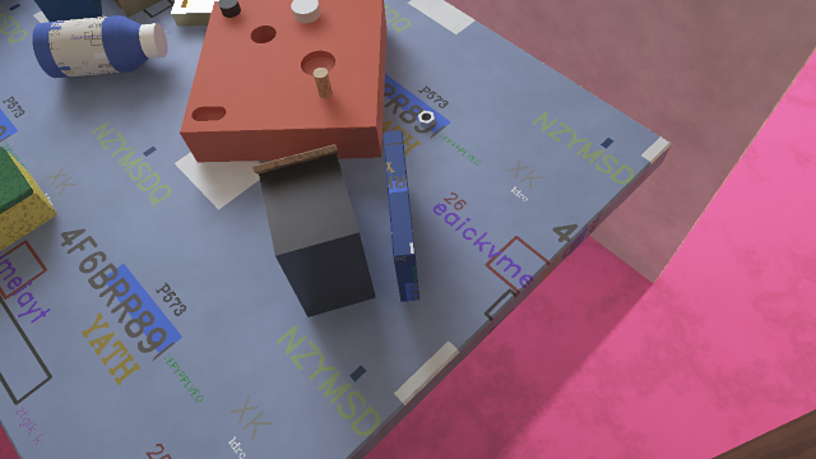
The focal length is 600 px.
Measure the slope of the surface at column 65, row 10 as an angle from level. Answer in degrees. about 90 degrees
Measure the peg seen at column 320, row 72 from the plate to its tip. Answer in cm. about 2.3 cm
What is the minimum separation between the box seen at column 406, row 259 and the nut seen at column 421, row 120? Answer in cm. about 6.2 cm
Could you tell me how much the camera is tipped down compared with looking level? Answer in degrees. about 59 degrees
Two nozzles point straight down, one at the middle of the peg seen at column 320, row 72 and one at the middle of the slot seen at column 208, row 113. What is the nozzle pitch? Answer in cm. about 9.6 cm
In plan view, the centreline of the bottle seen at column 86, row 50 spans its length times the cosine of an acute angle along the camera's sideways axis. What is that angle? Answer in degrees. about 4 degrees
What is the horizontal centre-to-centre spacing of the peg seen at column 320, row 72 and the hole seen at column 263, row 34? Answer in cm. about 9.5 cm
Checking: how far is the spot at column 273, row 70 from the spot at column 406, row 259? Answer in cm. about 22.9 cm
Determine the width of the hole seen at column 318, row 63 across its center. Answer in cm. about 3.0 cm
